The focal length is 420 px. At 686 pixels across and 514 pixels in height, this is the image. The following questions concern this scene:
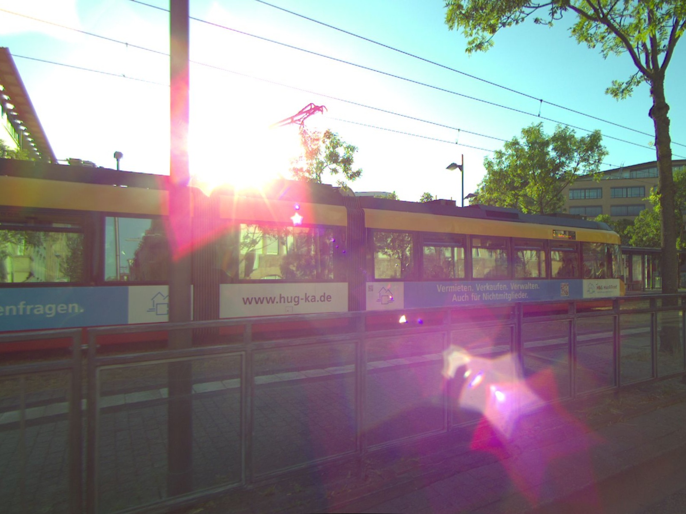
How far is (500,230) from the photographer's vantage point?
12.5 meters

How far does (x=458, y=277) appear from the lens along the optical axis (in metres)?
11.6

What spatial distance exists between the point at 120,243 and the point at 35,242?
1219mm

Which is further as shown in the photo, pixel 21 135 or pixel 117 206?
pixel 21 135

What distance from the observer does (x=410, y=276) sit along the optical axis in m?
10.8

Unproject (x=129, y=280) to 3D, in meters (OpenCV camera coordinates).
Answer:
(-3.82, 0.41, 7.70)

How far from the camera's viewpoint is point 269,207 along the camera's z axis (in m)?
9.04

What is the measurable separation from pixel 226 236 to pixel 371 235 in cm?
350

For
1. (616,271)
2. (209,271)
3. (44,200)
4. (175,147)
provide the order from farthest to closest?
(616,271)
(209,271)
(44,200)
(175,147)

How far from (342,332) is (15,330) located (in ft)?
19.2

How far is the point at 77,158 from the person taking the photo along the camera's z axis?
7.85 metres

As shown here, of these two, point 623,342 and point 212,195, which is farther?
point 212,195

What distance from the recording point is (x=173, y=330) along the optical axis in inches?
318

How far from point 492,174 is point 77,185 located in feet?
62.2

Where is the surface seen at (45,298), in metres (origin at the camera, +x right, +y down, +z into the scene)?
(-4.92, 0.66, 7.14)

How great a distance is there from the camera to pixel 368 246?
10.3m

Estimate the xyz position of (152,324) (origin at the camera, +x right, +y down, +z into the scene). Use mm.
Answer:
(-3485, 1201, 7852)

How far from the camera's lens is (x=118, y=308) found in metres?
7.58

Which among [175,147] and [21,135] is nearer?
[175,147]

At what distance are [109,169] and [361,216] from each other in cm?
532

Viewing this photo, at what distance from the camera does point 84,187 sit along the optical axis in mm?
7421

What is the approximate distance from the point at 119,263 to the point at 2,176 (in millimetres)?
2114

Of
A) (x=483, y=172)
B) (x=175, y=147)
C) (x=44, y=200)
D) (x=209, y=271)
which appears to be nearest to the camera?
(x=175, y=147)
